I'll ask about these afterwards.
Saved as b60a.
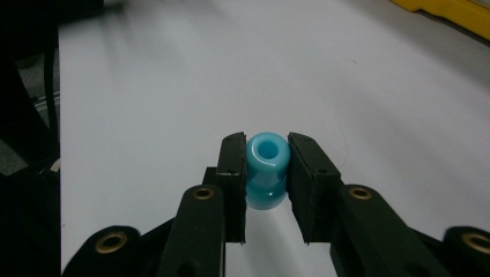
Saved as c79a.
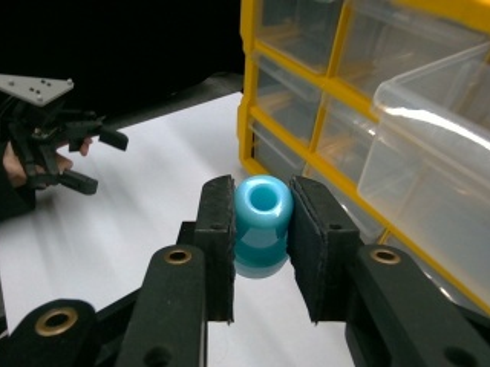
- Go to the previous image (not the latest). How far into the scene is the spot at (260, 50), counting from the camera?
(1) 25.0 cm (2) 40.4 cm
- (1) 25.0 cm
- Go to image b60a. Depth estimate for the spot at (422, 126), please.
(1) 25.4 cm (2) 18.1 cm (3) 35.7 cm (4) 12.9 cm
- (2) 18.1 cm
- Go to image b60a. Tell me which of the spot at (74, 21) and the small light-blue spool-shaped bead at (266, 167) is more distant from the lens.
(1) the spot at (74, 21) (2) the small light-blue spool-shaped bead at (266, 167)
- (1) the spot at (74, 21)
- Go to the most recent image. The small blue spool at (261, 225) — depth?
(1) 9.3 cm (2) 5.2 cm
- (1) 9.3 cm
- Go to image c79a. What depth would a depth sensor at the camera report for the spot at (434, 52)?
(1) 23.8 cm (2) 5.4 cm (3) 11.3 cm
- (1) 23.8 cm
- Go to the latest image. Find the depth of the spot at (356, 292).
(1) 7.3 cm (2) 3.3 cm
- (1) 7.3 cm
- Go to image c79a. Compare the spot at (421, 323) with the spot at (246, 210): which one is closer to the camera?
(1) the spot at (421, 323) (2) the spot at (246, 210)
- (1) the spot at (421, 323)
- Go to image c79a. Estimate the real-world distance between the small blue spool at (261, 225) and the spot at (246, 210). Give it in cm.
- 0.6 cm
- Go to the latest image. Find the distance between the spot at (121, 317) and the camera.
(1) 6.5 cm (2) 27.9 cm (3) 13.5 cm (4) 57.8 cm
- (1) 6.5 cm
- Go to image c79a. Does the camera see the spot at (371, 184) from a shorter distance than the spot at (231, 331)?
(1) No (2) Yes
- (2) Yes
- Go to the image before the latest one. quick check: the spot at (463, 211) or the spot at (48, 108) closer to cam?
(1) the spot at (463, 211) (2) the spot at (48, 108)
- (1) the spot at (463, 211)
